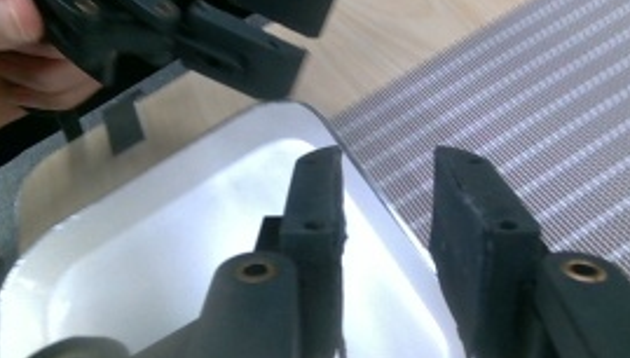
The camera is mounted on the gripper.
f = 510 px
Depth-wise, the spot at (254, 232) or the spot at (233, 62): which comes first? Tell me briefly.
The spot at (233, 62) is in front.
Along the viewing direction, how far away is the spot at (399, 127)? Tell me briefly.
That's 232 millimeters.
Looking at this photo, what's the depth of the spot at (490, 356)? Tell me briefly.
I'd estimate 70 millimeters.
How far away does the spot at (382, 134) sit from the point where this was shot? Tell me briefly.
Approximately 233 millimeters.
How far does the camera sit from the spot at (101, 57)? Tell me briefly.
It's about 163 millimeters away.
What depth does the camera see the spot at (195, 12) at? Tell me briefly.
The spot at (195, 12) sits about 172 millimeters away.
